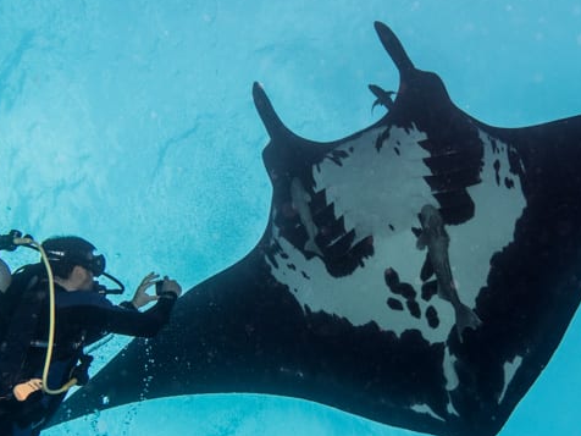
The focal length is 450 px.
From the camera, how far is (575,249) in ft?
12.5

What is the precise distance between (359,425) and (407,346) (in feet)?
44.4

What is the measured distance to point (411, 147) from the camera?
395cm

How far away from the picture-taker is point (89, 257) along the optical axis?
12.2 feet

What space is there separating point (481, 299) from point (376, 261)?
101 cm

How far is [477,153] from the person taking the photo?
3975mm

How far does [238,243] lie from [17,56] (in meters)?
6.72

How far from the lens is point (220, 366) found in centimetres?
491

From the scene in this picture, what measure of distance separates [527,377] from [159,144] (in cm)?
1093

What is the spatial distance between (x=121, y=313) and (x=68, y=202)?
10.1 metres

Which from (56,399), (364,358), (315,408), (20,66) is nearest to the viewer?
(56,399)

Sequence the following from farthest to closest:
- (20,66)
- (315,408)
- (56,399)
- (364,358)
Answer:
(315,408) > (20,66) > (364,358) > (56,399)

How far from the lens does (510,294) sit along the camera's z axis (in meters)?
3.76

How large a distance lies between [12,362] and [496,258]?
12.4 feet

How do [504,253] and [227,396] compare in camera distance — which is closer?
[504,253]

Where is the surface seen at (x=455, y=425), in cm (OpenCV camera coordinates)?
(139, 174, 353)

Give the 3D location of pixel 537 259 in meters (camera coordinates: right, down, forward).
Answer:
(2.25, 0.37, 3.84)

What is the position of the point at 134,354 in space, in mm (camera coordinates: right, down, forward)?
(-1581, 1425, 4844)

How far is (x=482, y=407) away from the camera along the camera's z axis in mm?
3400

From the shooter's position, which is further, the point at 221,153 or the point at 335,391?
the point at 221,153

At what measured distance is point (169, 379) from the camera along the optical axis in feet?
16.1

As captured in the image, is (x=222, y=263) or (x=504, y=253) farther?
(x=222, y=263)

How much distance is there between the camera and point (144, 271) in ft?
44.5
